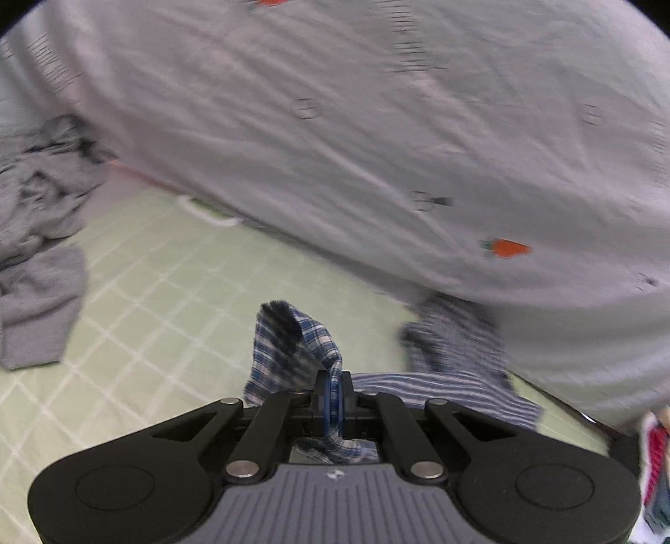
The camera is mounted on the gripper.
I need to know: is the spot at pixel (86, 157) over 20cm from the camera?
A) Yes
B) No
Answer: A) Yes
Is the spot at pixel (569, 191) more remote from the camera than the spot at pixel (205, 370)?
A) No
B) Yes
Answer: B) Yes
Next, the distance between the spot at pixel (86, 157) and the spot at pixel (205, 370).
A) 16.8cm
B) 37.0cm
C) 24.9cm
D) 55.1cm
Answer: B) 37.0cm
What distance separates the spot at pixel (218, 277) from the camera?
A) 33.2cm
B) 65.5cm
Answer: A) 33.2cm
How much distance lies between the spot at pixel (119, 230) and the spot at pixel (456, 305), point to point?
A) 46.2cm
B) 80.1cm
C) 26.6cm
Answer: A) 46.2cm
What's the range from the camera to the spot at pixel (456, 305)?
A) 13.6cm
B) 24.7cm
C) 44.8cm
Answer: C) 44.8cm
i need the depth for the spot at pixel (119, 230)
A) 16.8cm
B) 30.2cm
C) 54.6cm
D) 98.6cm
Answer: B) 30.2cm
